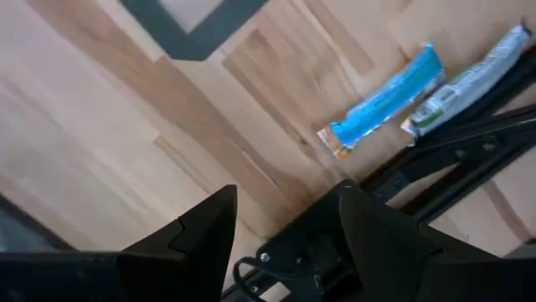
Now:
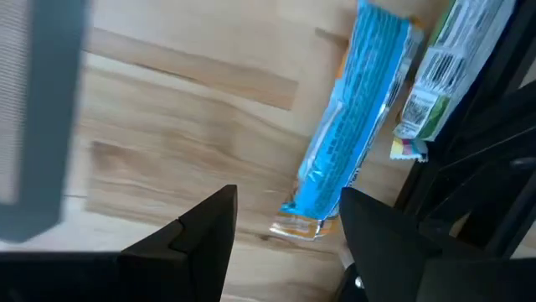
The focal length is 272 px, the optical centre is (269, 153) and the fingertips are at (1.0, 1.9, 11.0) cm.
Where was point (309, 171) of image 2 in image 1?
[358, 111]
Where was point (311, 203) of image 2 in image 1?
[350, 129]
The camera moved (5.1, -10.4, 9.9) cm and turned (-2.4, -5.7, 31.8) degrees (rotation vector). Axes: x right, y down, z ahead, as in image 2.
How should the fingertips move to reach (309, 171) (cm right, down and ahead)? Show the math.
In image 1: (358, 111)
Lens distortion: small
With the camera's turn undone = (358, 111) rotated by (2.4, 5.7, -31.8) degrees = (348, 48)
Disparity in y = 48 − 171 = -123 px
Pixels from centre = 48 − 153 = -105 px
Depth = (focal length × move down − pixels from centre × move ahead) / disparity = (272 × (-10.4) − (-105) × 9.9) / (-123) = (-2828.8 − (-1039.5)) / (-123) = -1789.3 / (-123) = 14.5 cm
Right of the camera = (x − centre x) × depth / focal length = (309 − 269) × 14.5 / 272 = 2.1 cm
Down from the camera = (y − centre y) × depth / focal length = (171 − 153) × 14.5 / 272 = 1.0 cm
Offset = (right, down, depth) − fingertips = (2.1, 1.0, 14.5) − (1.0, 1.9, 11.0) = (1.1, -0.9, 3.5) cm
Between the fingers? no
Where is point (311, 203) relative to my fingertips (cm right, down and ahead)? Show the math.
In image 1: (350, 129)
Lens distortion: small
With the camera's turn undone = (350, 129) rotated by (2.4, 5.7, -31.8) degrees = (350, 69)
Disparity in y = 69 − 203 = -134 px
Pixels from centre = 69 − 153 = -84 px
Depth = (focal length × move down − pixels from centre × move ahead) / disparity = (272 × (-10.4) − (-84) × 9.9) / (-134) = (-2828.8 − (-831.6)) / (-134) = -1997.2 / (-134) = 14.9 cm
Right of the camera = (x − centre x) × depth / focal length = (311 − 269) × 14.9 / 272 = 2.3 cm
Down from the camera = (y − centre y) × depth / focal length = (203 − 153) × 14.9 / 272 = 2.7 cm
Offset = (right, down, depth) − fingertips = (2.3, 2.7, 14.9) − (1.0, 1.9, 11.0) = (1.3, 0.8, 3.9) cm
Between the fingers? no
